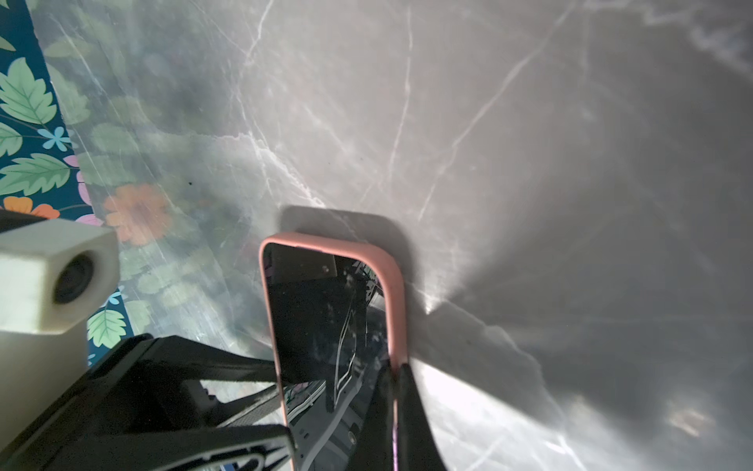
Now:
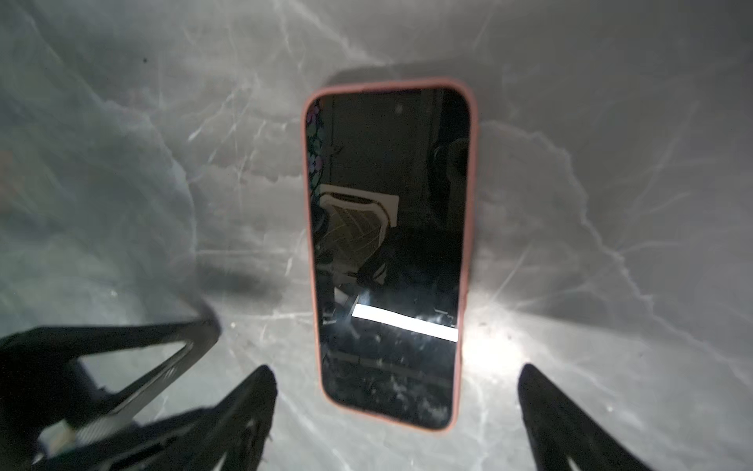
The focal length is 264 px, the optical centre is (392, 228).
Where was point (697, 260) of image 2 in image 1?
out of view
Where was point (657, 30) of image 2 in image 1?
[666, 246]
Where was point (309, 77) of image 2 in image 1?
[281, 220]
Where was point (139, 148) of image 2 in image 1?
[189, 246]
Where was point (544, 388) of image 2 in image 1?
on the gripper
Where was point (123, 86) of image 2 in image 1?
[175, 200]
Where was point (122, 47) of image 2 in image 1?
[170, 172]
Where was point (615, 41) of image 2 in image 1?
[596, 249]
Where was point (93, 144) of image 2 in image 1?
[167, 236]
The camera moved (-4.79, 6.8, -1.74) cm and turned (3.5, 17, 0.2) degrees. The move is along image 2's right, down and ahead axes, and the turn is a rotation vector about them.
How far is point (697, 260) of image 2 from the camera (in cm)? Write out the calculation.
In image 1: out of view, so can't triangulate
Depth ≈ 9.5 cm
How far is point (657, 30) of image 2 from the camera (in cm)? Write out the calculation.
In image 1: (666, 246)
Lens distortion: small, but non-square pixels can throw off triangulation
Depth ≈ 8.6 cm
